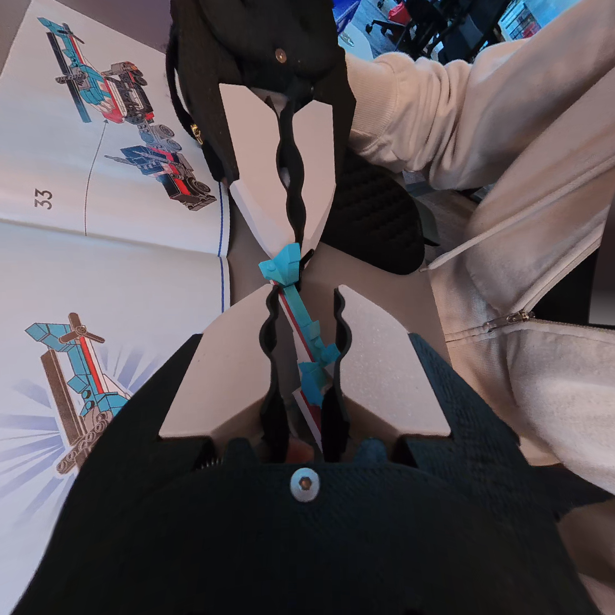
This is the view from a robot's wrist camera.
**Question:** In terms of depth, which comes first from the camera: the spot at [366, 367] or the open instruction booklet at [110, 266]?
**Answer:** The spot at [366, 367] is in front.

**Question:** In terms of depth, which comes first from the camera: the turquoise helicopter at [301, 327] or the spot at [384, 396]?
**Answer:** The spot at [384, 396] is in front.

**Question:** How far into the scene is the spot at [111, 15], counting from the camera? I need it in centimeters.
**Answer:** Looks like 20.4 cm.

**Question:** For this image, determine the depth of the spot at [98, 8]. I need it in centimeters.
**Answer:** Maybe 19.9 cm.

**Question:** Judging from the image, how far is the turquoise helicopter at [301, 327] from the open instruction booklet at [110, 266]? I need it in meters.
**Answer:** Roughly 0.110 m.

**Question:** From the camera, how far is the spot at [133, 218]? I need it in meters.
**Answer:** Roughly 0.155 m from the viewpoint.

